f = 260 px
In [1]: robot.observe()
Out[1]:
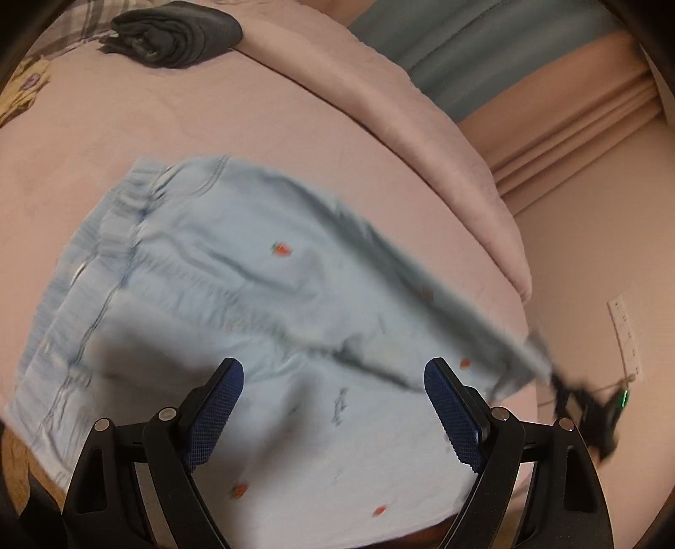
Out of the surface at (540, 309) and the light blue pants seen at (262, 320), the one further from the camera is the surface at (540, 309).
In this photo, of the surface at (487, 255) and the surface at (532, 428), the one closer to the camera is the surface at (532, 428).
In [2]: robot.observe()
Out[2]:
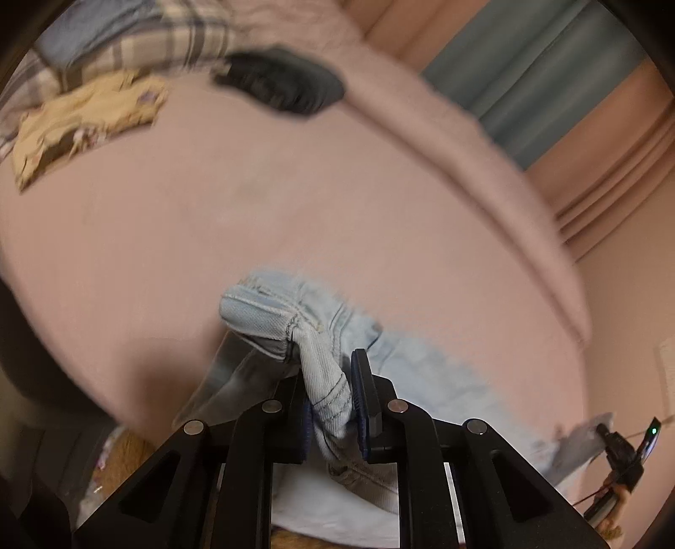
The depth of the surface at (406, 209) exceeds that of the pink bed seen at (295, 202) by 5.0 inches.
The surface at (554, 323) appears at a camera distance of 25.1 inches.
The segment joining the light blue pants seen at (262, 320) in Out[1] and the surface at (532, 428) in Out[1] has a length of 6.9 inches.
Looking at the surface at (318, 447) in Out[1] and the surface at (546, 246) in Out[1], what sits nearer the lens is the surface at (318, 447) in Out[1].
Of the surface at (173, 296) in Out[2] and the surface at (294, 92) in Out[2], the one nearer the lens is the surface at (173, 296) in Out[2].
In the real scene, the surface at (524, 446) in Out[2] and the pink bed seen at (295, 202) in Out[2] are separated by 18.7 inches, point to point.
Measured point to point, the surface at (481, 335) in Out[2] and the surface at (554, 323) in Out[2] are 22.8 inches apart.
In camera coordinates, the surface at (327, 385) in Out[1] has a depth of 8.1 inches.
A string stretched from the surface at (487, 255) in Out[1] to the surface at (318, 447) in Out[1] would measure 29.1 inches.
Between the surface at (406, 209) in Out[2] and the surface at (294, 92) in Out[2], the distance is 11.3 inches.
